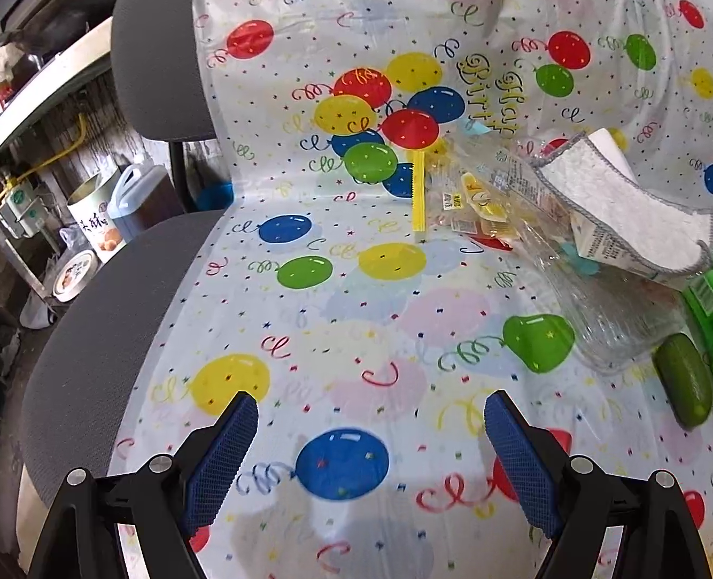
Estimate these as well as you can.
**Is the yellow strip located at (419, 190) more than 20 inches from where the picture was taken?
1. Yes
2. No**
2. No

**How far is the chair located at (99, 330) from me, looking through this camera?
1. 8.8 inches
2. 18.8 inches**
1. 8.8 inches

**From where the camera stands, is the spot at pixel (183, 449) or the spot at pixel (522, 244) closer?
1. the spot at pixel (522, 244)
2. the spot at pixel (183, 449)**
2. the spot at pixel (183, 449)

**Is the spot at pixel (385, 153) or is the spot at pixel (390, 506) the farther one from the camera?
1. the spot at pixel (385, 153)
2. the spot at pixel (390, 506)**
1. the spot at pixel (385, 153)

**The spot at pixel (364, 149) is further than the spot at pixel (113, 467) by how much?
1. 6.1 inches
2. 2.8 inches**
1. 6.1 inches

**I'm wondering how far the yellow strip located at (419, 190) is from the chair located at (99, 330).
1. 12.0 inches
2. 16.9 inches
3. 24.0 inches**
1. 12.0 inches

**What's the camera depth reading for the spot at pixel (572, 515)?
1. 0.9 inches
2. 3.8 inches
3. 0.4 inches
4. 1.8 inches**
4. 1.8 inches

